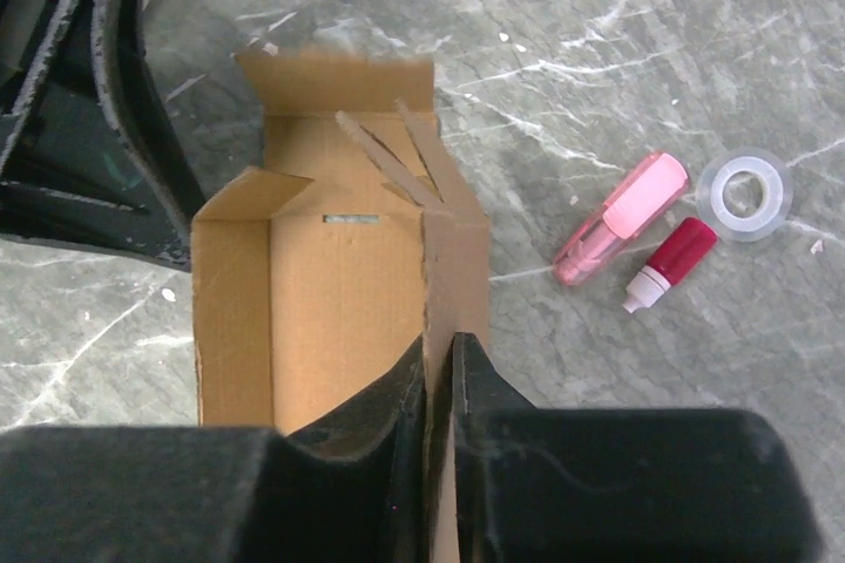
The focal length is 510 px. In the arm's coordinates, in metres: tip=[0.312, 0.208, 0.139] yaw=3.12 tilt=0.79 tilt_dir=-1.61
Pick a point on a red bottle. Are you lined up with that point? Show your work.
Red bottle: pixel (684, 246)
Where the gripper would land, going straight down: (455, 294)
Gap right in the image: about 0.119 m
Gap up in the image: about 0.027 m
Image right, in the arm's axes = (cos(yaw), sin(yaw)) = (cos(3.12), sin(3.12)) = (-1.000, 0.022)
Image up, in the arm's axes = (-sin(yaw), cos(yaw)) = (-0.022, -1.000)
Move = gap right * image right + gap up * image up = 0.119 * (-1.000, 0.022) + 0.027 * (-0.022, -1.000) = (-0.120, -0.024) m
Goal = tip + move = (0.312, 0.208) + (-0.120, -0.024) = (0.192, 0.184) m
Distance to move = sqrt((-0.120)^2 + (-0.024)^2) = 0.122 m
Lined up (within 0.02 m)? 0.122 >= 0.02, so no
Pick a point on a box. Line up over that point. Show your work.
Box: pixel (343, 235)
Where the gripper would land, going straight down: (455, 294)
Gap right in the image: about -0.058 m
Gap up in the image: about 0.033 m
Image right, in the arm's axes = (cos(yaw), sin(yaw)) = (cos(3.12), sin(3.12)) = (-1.000, 0.022)
Image up, in the arm's axes = (-sin(yaw), cos(yaw)) = (-0.022, -1.000)
Move = gap right * image right + gap up * image up = -0.058 * (-1.000, 0.022) + 0.033 * (-0.022, -1.000) = (0.057, -0.034) m
Goal = tip + move = (0.312, 0.208) + (0.057, -0.034) = (0.369, 0.174) m
Distance to move = sqrt(0.057^2 + (-0.034)^2) = 0.066 m
Already lined up (within 0.02 m)? 0.066 >= 0.02, so no
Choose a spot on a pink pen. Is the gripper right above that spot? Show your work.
Pink pen: pixel (650, 188)
Where the gripper would land, going straight down: (455, 294)
Gap right in the image: about 0.102 m
Gap up in the image: about 0.057 m
Image right, in the arm's axes = (cos(yaw), sin(yaw)) = (cos(3.12), sin(3.12)) = (-1.000, 0.022)
Image up, in the arm's axes = (-sin(yaw), cos(yaw)) = (-0.022, -1.000)
Move = gap right * image right + gap up * image up = 0.102 * (-1.000, 0.022) + 0.057 * (-0.022, -1.000) = (-0.103, -0.055) m
Goal = tip + move = (0.312, 0.208) + (-0.103, -0.055) = (0.209, 0.153) m
Distance to move = sqrt((-0.103)^2 + (-0.055)^2) = 0.117 m
Lined up (within 0.02 m)? 0.117 >= 0.02, so no
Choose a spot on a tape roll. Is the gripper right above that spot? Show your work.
Tape roll: pixel (743, 229)
Where the gripper would land, going straight down: (455, 294)
Gap right in the image: about 0.155 m
Gap up in the image: about 0.036 m
Image right, in the arm's axes = (cos(yaw), sin(yaw)) = (cos(3.12), sin(3.12)) = (-1.000, 0.022)
Image up, in the arm's axes = (-sin(yaw), cos(yaw)) = (-0.022, -1.000)
Move = gap right * image right + gap up * image up = 0.155 * (-1.000, 0.022) + 0.036 * (-0.022, -1.000) = (-0.156, -0.033) m
Goal = tip + move = (0.312, 0.208) + (-0.156, -0.033) = (0.156, 0.175) m
Distance to move = sqrt((-0.156)^2 + (-0.033)^2) = 0.159 m
Lined up (within 0.02 m)? 0.159 >= 0.02, so no
